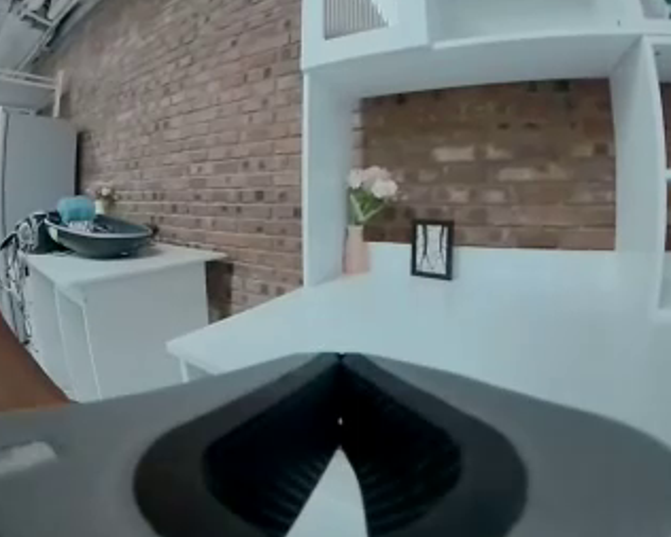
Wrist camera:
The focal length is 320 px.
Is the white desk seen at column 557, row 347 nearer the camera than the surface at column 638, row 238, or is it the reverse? the white desk seen at column 557, row 347
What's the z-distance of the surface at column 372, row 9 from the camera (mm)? 548 mm
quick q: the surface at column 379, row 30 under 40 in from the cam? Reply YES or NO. YES
